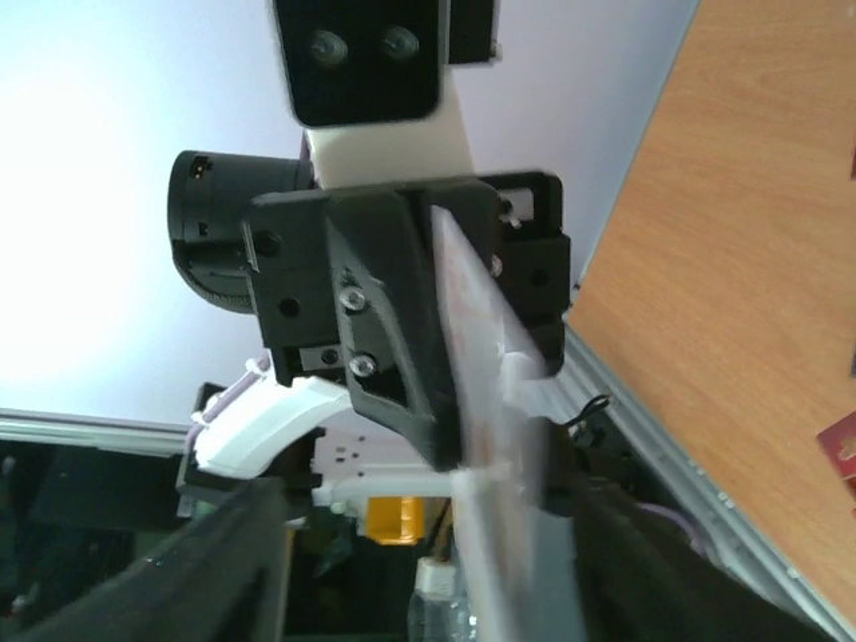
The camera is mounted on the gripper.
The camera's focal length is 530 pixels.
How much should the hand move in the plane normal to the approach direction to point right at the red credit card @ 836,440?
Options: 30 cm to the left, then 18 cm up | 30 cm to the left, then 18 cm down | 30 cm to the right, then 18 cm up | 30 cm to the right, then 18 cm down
30 cm to the right, then 18 cm down

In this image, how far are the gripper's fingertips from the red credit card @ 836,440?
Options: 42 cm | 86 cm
42 cm

